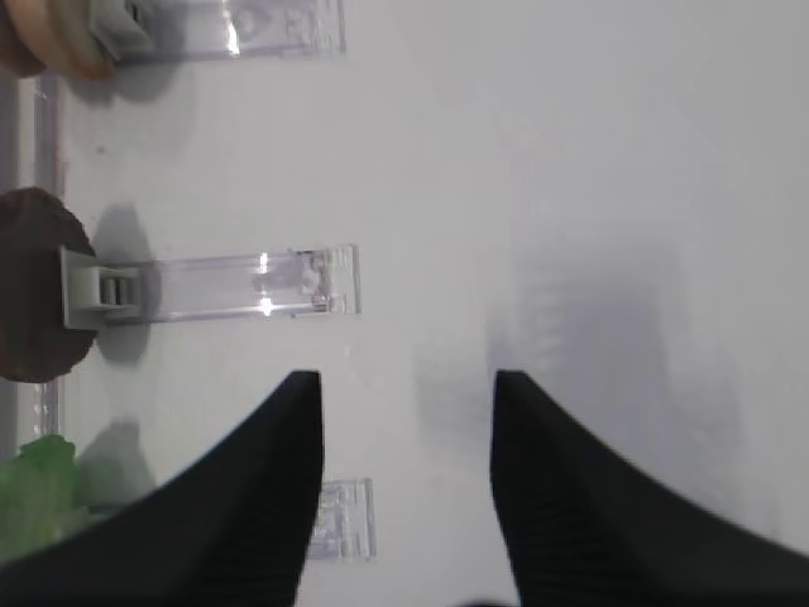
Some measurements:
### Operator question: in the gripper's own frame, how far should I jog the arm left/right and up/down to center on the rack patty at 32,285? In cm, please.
16.6 cm left, then 3.4 cm down

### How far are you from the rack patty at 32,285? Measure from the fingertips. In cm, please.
22.9 cm

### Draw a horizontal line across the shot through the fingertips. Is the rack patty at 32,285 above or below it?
above

